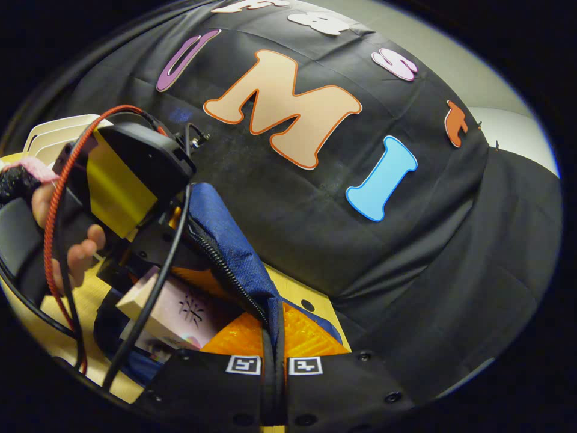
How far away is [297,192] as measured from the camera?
55.3 cm

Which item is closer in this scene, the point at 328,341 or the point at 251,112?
the point at 328,341

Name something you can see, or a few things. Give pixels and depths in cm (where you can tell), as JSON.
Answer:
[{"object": "pink book", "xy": [174, 310]}, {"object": "rack", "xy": [59, 129]}, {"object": "black cloth wall", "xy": [408, 252], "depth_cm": 63.6}]

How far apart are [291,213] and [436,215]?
1.946 ft

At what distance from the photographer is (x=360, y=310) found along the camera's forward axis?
70.0 centimetres

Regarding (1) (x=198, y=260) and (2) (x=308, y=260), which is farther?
(2) (x=308, y=260)

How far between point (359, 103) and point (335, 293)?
2.496ft

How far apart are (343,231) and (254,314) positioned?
533mm

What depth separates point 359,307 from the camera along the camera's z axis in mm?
696

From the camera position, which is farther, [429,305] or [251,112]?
[429,305]

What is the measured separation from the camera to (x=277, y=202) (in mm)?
562

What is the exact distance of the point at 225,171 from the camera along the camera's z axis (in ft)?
1.730

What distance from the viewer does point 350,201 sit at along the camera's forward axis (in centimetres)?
56.5

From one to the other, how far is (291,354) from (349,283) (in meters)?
0.678

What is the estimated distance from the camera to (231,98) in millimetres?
439

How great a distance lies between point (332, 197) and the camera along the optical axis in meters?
0.561

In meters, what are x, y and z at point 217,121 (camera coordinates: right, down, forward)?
(-0.202, -0.315, 0.472)

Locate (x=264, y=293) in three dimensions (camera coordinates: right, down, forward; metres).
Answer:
(-0.015, 0.054, 0.110)
